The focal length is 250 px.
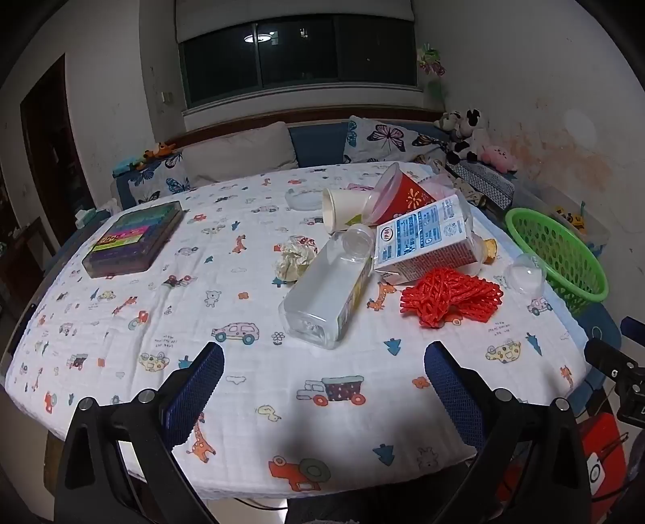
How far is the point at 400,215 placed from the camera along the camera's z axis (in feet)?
0.899

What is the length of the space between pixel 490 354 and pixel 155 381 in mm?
340

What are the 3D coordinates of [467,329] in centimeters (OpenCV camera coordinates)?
(15.1, 5.8, 22.2)

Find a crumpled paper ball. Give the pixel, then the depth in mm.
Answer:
(292,258), 269 mm

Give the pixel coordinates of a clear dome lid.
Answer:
(526, 274)

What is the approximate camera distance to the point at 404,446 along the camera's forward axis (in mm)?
149

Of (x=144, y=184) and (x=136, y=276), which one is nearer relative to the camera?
(x=136, y=276)

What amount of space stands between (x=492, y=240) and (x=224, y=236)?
42.9 cm

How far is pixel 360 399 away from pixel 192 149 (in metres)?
1.396

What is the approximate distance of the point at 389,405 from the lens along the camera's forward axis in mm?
177

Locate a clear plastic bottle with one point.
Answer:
[322, 294]

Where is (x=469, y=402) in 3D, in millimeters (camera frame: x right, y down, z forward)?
(50, 43, 65)

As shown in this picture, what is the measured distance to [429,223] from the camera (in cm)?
23.5

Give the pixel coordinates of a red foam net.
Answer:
(451, 296)

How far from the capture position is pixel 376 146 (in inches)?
45.75

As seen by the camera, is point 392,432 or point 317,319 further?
point 317,319

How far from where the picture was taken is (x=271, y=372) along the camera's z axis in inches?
8.26

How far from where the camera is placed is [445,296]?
0.203m

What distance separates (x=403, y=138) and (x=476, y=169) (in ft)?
1.437

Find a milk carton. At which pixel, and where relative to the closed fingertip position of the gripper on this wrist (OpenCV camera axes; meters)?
[423,241], offset (0.101, -0.067, 0.099)

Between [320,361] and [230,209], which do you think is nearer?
[320,361]

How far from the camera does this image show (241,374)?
0.684 ft

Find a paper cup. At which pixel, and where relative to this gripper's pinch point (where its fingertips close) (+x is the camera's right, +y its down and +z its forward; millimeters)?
(343, 207), offset (30, -127, 204)
